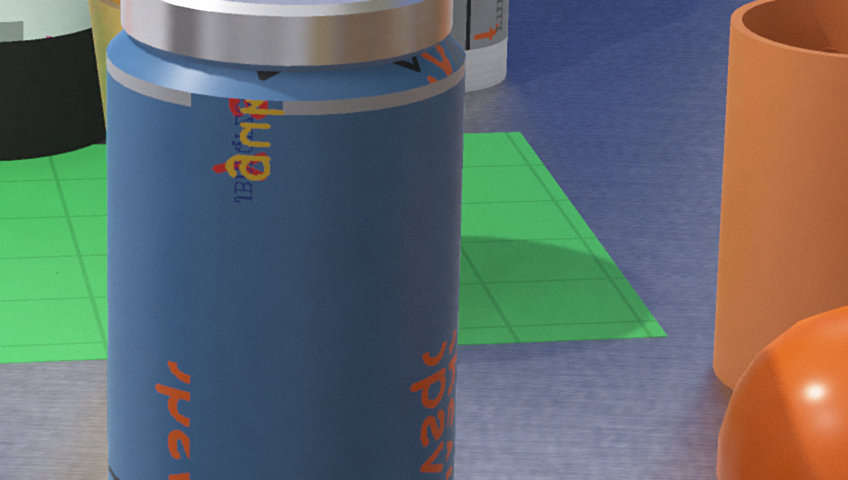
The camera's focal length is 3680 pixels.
How far off is the mug at (x=782, y=176) from whoever took this picture? Answer in m. Leave out the unit.

0.976

Compute the depth of the spot at (x=253, y=304) in camera coordinates. Answer in m. Leave out the unit.

0.809

How far is the spot at (x=137, y=359) from where the picture was taken? Answer in m. Leave out the unit.

0.829

closer to camera: the spot at (x=791, y=1) or the spot at (x=420, y=81)?

spot at (x=420, y=81)

The spot at (x=51, y=25) — depth? Answer in m. Leave out the unit.

1.185

Taking 0.4m as the threshold, is the spot at (x=754, y=207) beyond it from the camera?

yes

How far from the spot at (x=137, y=359) is the mug at (x=782, y=176)? Answer in m. Leave out the unit.

0.222

Find the distance between the spot at (x=467, y=444) and the camera. Answer in m. Leave out the unit.

0.963

